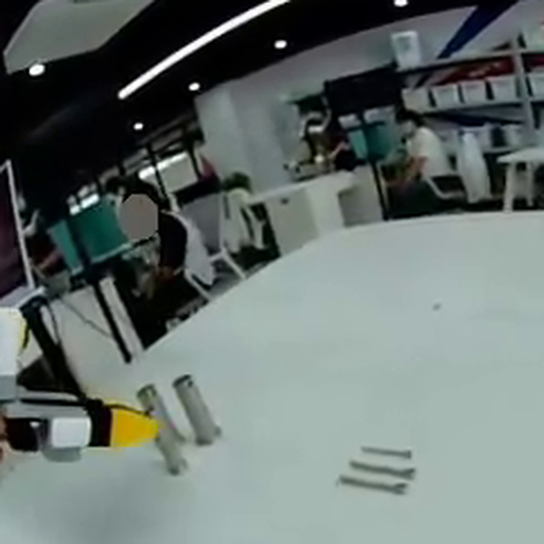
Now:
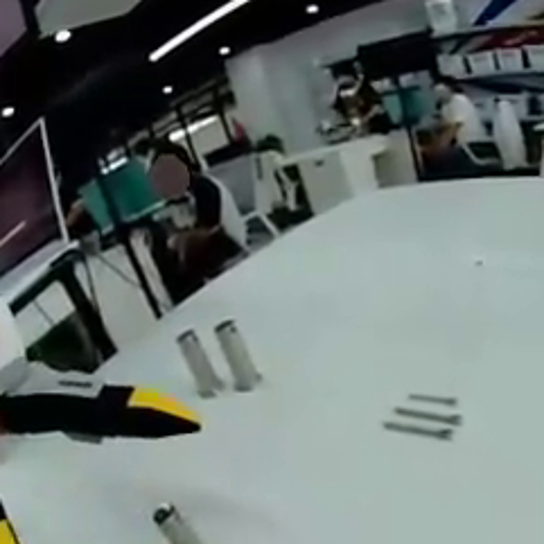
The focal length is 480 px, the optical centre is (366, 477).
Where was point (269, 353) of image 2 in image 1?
[228, 406]
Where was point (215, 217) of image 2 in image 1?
[180, 259]
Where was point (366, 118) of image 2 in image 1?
[332, 155]
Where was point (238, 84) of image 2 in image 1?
[206, 121]
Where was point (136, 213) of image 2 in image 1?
[104, 254]
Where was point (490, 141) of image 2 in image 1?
[455, 174]
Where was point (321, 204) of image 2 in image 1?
[287, 243]
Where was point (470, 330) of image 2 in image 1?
[427, 378]
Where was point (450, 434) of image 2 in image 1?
[404, 488]
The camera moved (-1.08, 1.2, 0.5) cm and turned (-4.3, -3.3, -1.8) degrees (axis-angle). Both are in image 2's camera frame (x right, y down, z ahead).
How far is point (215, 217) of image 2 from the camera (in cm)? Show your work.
Match in image 1: (180, 259)
Lens distortion: too large to triangulate
Estimated depth ≈ 216.4 cm
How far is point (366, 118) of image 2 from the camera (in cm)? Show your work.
Match in image 1: (332, 155)
Lens distortion: too large to triangulate
Estimated depth ≈ 345.6 cm
